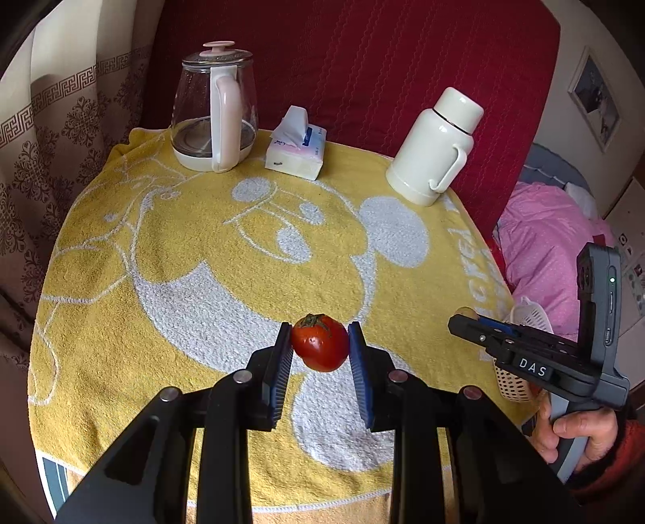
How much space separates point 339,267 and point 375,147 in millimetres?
742

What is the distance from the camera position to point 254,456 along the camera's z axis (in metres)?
0.169

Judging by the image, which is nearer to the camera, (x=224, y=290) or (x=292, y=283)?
(x=224, y=290)

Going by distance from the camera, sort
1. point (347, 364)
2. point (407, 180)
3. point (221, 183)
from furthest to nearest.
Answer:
1. point (407, 180)
2. point (221, 183)
3. point (347, 364)

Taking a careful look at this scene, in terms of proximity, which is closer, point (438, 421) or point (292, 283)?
point (438, 421)

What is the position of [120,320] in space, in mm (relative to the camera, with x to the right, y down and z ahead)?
(-212, 57, 196)

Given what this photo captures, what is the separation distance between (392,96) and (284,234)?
0.786m

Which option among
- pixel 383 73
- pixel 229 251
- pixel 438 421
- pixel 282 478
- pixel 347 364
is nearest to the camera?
pixel 438 421

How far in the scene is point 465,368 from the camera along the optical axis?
0.286 meters

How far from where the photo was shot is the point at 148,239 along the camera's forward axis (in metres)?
0.254

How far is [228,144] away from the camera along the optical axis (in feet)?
0.917

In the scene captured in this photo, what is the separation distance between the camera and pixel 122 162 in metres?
0.286

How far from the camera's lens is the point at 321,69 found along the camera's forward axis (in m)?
0.660

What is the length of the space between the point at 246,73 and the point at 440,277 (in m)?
0.444

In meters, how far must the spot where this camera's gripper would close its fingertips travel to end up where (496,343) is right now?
0.129

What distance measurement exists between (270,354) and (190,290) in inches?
7.75

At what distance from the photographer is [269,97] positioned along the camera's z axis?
713 mm

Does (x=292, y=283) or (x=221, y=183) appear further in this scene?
(x=221, y=183)

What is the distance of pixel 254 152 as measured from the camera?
1.350 feet

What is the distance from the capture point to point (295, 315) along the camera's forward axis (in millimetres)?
268

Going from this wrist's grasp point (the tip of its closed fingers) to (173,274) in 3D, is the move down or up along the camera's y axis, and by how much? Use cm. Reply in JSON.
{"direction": "up", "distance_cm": 2.5}

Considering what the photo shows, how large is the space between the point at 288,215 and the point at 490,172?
1119 millimetres

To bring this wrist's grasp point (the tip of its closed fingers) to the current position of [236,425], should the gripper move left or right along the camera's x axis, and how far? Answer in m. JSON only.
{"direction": "left", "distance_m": 0.023}

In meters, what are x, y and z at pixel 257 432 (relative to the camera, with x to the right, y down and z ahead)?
(-0.058, 0.153, 0.186)

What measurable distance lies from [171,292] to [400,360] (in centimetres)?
27.4

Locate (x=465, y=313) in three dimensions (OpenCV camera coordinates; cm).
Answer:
(13.8, 4.5, 20.4)

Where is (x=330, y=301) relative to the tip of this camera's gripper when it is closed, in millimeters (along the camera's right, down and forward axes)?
(12, 6, 160)
